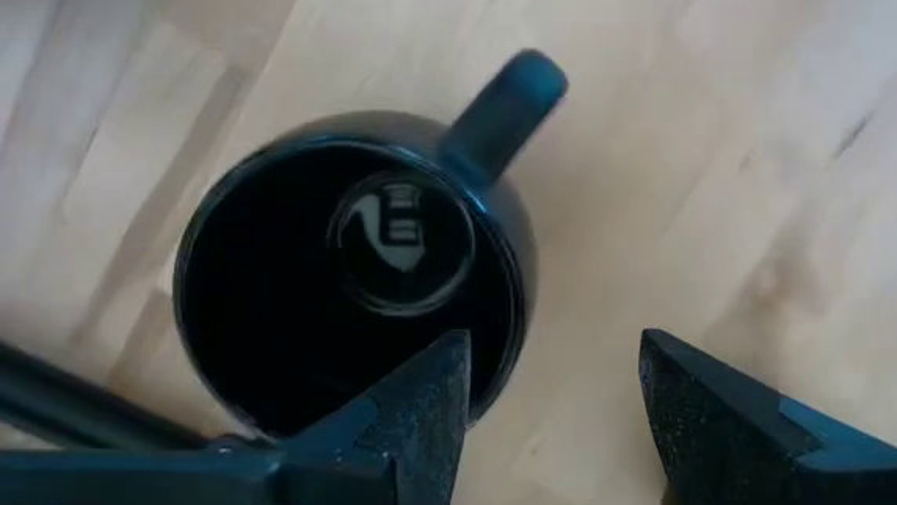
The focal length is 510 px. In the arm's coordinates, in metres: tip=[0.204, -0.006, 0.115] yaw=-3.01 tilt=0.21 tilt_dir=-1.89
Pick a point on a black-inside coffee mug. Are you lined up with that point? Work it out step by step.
Black-inside coffee mug: at (356, 253)
Spot straight below the gripper: (504, 255)
Gap right in the picture ~ -0.064 m
Gap up in the picture ~ 0.004 m
Picture right, in the arm's axes = (cos(yaw), sin(yaw)) = (cos(-3.01), sin(-3.01)) = (-0.991, -0.131)
Picture up, in the arm's axes = (-sin(yaw), cos(yaw)) = (0.131, -0.991)
Move = gap right * picture right + gap up * picture up = -0.064 * (-0.991, -0.131) + 0.004 * (0.131, -0.991) = (0.064, 0.004) m
Goal = tip + move = (0.204, -0.006) + (0.064, 0.004) = (0.268, -0.002) m
Length of the move = sqrt(0.064**2 + 0.004**2) = 0.064 m
Lined up (within 0.02 m)? 0.064 >= 0.02, so no
